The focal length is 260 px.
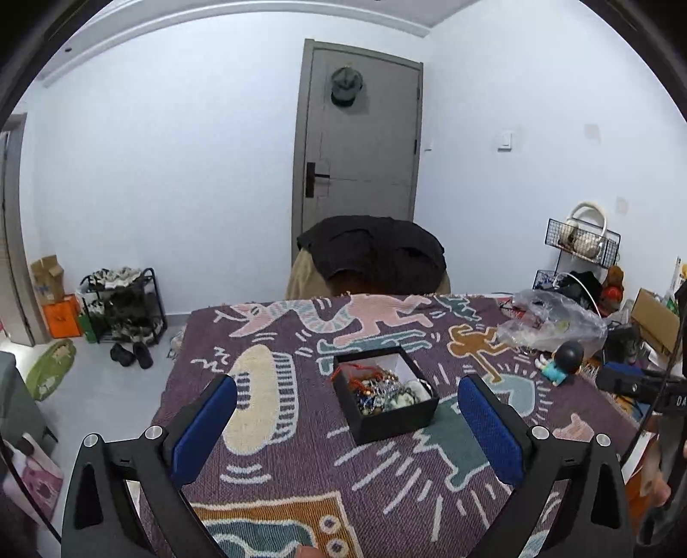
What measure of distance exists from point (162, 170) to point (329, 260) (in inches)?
57.07

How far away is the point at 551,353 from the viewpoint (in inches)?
17.11

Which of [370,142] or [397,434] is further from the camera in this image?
[370,142]

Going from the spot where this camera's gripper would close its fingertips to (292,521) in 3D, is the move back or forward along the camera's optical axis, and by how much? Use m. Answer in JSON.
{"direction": "forward", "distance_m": 0.057}

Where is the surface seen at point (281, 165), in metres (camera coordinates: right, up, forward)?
(-0.409, 0.848, 1.501)

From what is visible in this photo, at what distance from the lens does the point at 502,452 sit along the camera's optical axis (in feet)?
0.221

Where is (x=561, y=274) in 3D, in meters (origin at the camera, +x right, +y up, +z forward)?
(0.823, 0.090, 0.760)

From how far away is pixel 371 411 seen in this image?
12.14 inches

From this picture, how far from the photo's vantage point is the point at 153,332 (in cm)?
147.3

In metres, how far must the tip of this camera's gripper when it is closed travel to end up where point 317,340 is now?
0.366

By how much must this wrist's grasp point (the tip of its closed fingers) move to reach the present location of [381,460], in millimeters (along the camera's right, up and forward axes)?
(42, -155, 137)

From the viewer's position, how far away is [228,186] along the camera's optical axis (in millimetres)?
1458

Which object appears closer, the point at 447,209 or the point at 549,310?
the point at 549,310

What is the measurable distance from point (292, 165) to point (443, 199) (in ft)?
3.220

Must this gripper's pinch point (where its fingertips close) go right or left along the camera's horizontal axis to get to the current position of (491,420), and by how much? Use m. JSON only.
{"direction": "right", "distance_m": 0.053}

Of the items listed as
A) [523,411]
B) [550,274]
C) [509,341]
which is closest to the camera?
[523,411]

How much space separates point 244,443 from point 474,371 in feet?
1.270

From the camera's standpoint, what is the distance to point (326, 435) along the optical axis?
299mm

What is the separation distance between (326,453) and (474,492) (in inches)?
7.23

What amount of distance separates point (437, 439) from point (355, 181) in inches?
66.45

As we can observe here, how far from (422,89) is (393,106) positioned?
0.312 meters

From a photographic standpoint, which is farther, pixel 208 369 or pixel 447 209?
pixel 447 209

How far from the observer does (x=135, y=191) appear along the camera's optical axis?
1.242 meters

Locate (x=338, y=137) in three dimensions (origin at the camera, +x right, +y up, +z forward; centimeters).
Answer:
(-5.1, 105.3, 149.7)

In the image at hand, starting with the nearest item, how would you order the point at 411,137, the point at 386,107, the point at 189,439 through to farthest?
1. the point at 189,439
2. the point at 386,107
3. the point at 411,137

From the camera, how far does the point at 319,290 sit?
750mm

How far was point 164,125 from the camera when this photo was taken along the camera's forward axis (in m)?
1.125
